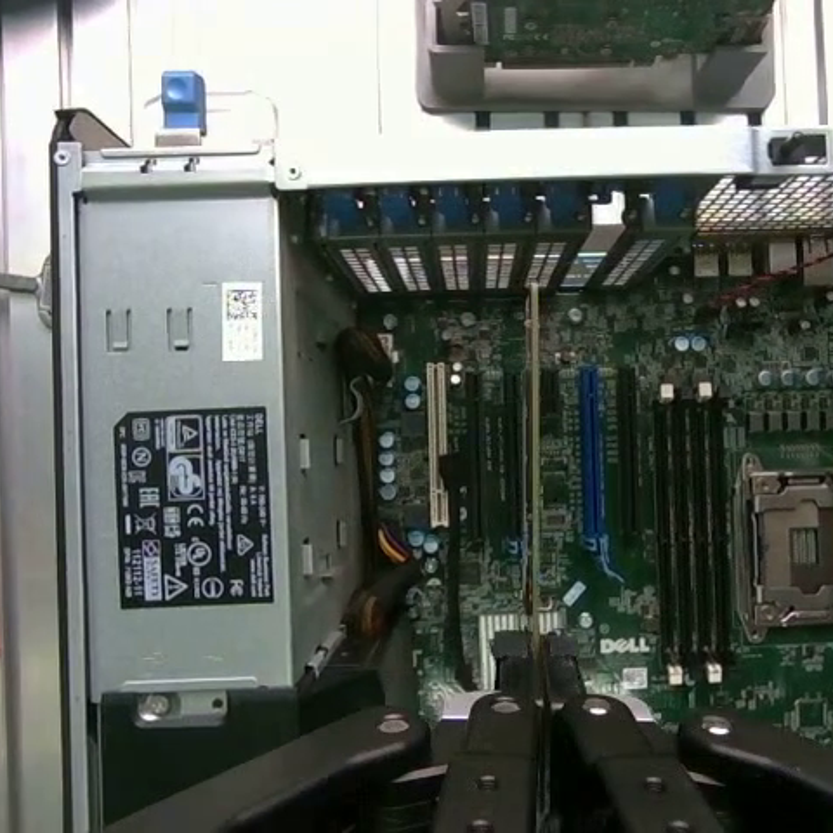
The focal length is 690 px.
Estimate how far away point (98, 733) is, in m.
0.220
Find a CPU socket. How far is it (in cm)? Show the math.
Position in the image: (804, 521)
Edges: (801, 473), (809, 626)
Apparent size = √((809 − 801)² + (626 − 473)²) = 153 px
Actual size ≈ 8.2 cm
Depth = focal length × actual size ÷ apparent size = 690 × 8.2 ÷ 153 = 37.0 cm
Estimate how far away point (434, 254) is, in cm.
28.8
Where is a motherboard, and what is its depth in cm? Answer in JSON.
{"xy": [747, 459], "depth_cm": 37.1}
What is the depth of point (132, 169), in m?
0.220
